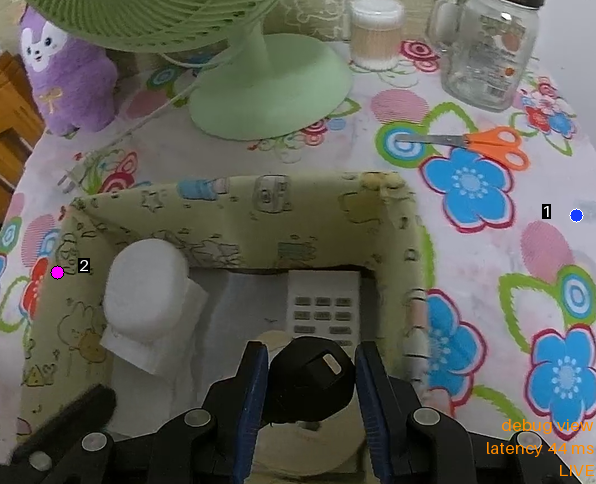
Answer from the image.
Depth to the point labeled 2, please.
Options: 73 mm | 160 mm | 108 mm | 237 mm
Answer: 160 mm
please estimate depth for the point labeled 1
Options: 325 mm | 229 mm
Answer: 229 mm
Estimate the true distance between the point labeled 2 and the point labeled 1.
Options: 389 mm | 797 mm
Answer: 389 mm
